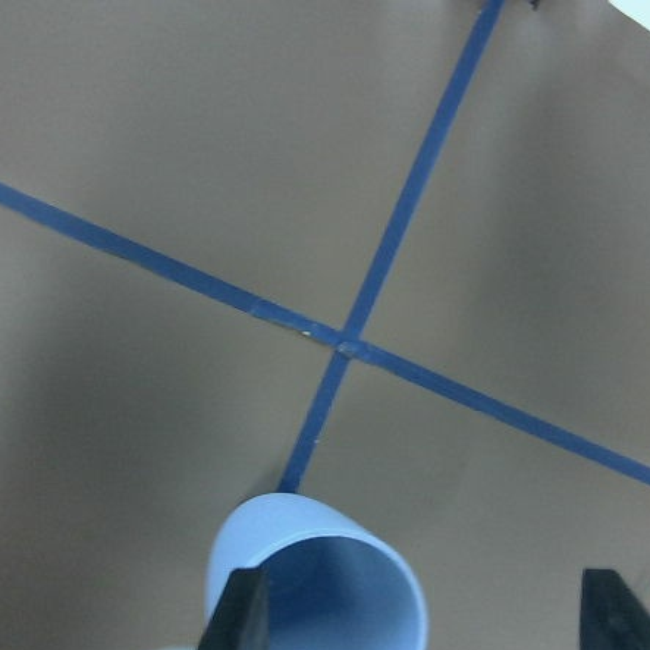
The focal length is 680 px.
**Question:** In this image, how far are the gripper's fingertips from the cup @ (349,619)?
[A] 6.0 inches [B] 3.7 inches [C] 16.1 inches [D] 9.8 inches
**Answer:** A

